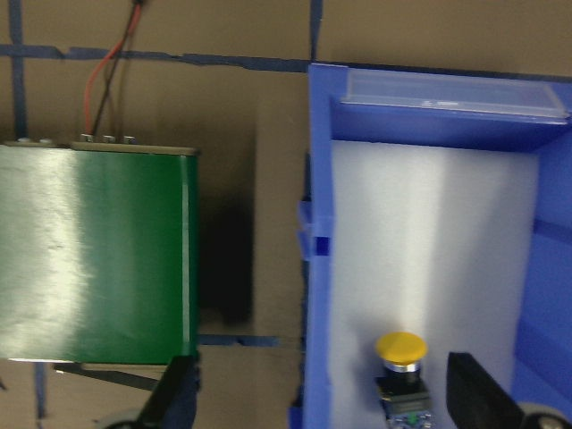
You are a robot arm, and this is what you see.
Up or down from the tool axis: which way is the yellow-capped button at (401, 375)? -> down
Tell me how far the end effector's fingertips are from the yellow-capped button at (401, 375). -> 7.4 in
